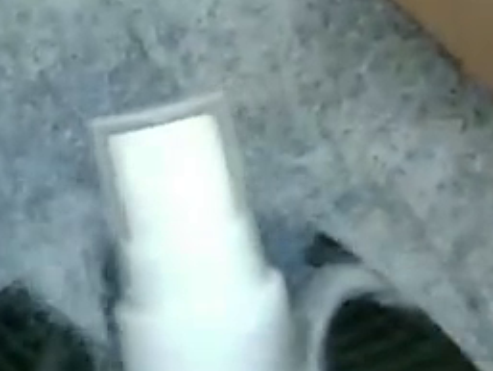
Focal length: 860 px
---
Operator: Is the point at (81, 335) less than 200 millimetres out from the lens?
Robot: Yep.
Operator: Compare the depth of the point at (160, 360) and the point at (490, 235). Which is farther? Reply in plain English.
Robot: The point at (490, 235) is deeper.
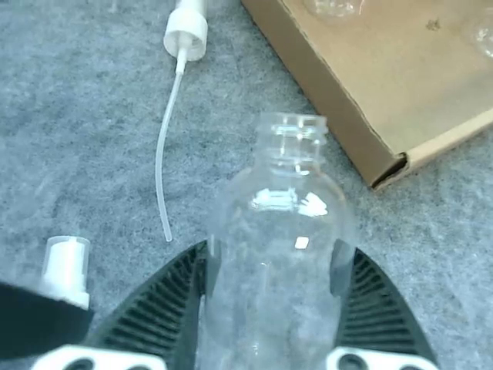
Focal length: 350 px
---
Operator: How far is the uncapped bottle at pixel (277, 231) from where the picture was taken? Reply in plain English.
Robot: Close to 130 millimetres.
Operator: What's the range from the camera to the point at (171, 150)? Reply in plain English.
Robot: I'd estimate 183 millimetres.
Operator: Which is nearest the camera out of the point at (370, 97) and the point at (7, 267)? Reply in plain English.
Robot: The point at (7, 267), I think.
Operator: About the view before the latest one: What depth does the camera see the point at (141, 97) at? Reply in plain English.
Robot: Maybe 119 millimetres.
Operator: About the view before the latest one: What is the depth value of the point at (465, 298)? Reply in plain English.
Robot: 132 millimetres from the camera.
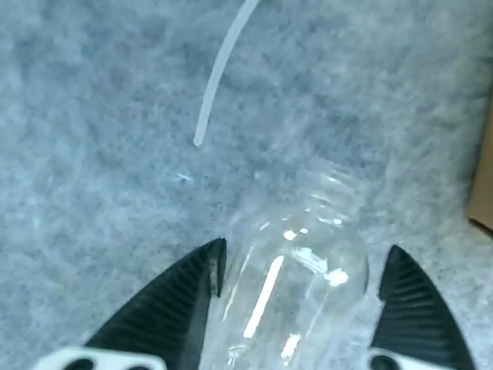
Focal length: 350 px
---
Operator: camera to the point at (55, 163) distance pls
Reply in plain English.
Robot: It's roughly 118 millimetres from the lens.
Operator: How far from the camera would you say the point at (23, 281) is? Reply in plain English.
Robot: Roughly 129 millimetres.
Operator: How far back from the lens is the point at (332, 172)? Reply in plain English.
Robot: Its depth is about 125 millimetres.
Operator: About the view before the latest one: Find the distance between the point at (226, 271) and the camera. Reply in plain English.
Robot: The depth is 131 millimetres.
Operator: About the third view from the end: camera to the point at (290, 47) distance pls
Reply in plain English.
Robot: 122 millimetres or so.
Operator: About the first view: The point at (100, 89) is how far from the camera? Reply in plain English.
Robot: About 118 millimetres from the camera.
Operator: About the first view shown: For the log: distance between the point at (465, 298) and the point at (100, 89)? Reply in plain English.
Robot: About 61 millimetres.
